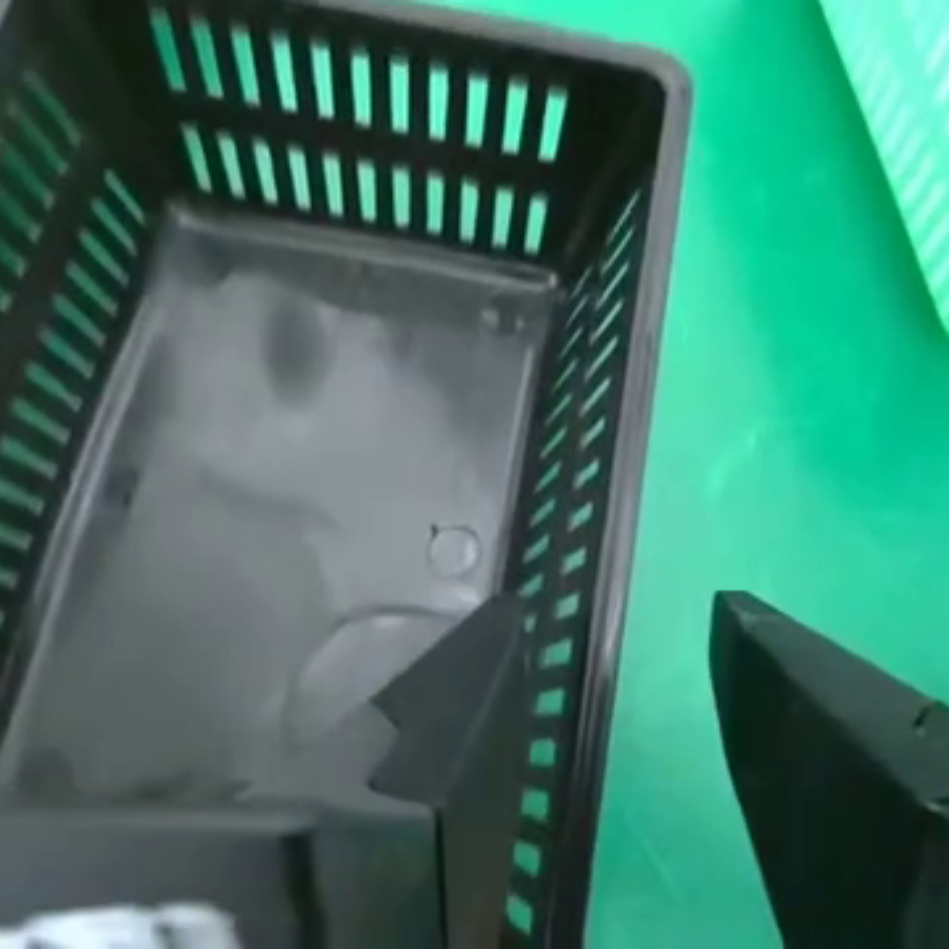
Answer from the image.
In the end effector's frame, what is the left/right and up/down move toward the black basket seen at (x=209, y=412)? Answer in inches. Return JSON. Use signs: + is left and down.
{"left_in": 2.9, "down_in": -0.4}
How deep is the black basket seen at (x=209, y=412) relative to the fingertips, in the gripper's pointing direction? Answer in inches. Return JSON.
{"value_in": 2.4}
